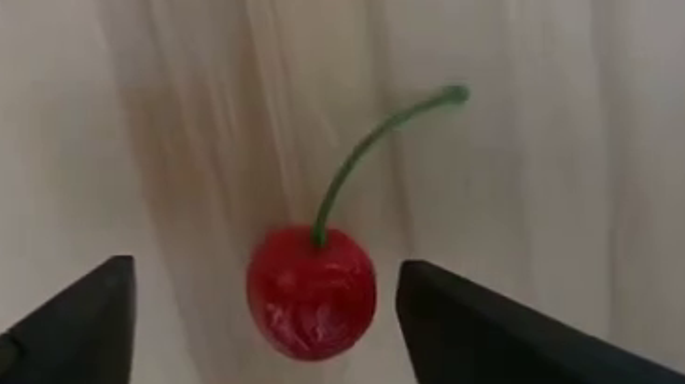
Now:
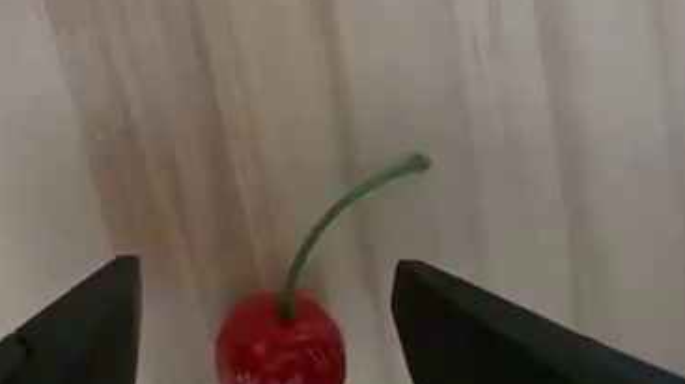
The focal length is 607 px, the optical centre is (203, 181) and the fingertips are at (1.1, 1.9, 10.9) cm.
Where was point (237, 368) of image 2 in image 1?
[268, 297]
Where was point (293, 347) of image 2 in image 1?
[324, 276]
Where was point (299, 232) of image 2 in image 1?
[330, 165]
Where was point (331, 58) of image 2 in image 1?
out of view
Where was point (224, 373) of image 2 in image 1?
[255, 302]
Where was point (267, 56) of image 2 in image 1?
out of view
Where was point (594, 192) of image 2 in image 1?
[637, 128]
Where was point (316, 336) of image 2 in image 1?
[347, 265]
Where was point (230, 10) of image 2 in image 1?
out of view
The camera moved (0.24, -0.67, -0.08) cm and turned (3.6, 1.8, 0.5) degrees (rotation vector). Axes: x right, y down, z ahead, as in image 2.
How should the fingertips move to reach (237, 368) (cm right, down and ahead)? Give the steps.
Same point in image 1: (268, 297)
Lens distortion: small
Without the rotation = (268, 297) rotated by (-3.6, -1.8, -0.5) degrees = (251, 336)
Parallax in y = 336 - 368 = -32 px
Pixels from centre = 336 - 181 = 155 px
Depth = (focal length * move down - pixels from centre * move ahead) / parallax = (607 * (-0.67) - 155 * (-0.08)) / (-32) = (-406.69 - (-12.4)) / (-32) = -394.29 / (-32) = 12.3 cm
Right of the camera = (x - centre x) * depth / focal length = (237 - 203) * 12.3 / 607 = 0.7 cm
Down from the camera = (y - centre y) * depth / focal length = (368 - 181) * 12.3 / 607 = 3.8 cm
From the fingertips = (right, down, depth) - fingertips = (0.7, 3.8, 12.3) - (1.1, 1.9, 10.9) = (-0.4, 1.9, 1.4) cm
If I closed now, would that point be between the fingertips? no
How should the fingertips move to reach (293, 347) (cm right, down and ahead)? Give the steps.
Same point in image 1: (324, 276)
Lens distortion: small
Without the rotation = (324, 276) rotated by (-3.6, -1.8, -0.5) degrees = (307, 314)
Parallax in y = 314 - 347 = -33 px
Pixels from centre = 314 - 181 = 133 px
Depth = (focal length * move down - pixels from centre * move ahead) / parallax = (607 * (-0.67) - 133 * (-0.08)) / (-33) = (-406.69 - (-10.64)) / (-33) = -396.05 / (-33) = 12.0 cm
Right of the camera = (x - centre x) * depth / focal length = (293 - 203) * 12.0 / 607 = 1.8 cm
Down from the camera = (y - centre y) * depth / focal length = (347 - 181) * 12.0 / 607 = 3.3 cm
From the fingertips = (right, down, depth) - fingertips = (1.8, 3.3, 12.0) - (1.1, 1.9, 10.9) = (0.7, 1.4, 1.1) cm
If I closed now, would that point be between the fingertips? maybe
